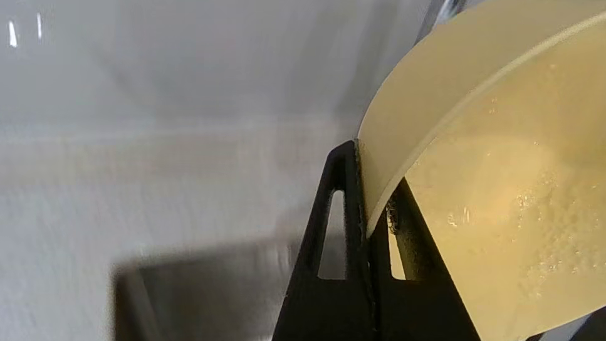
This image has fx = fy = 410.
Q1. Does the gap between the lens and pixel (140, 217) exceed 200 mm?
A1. Yes.

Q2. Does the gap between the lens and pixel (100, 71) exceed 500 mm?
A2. No.

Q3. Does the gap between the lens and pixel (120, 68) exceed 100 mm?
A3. Yes.

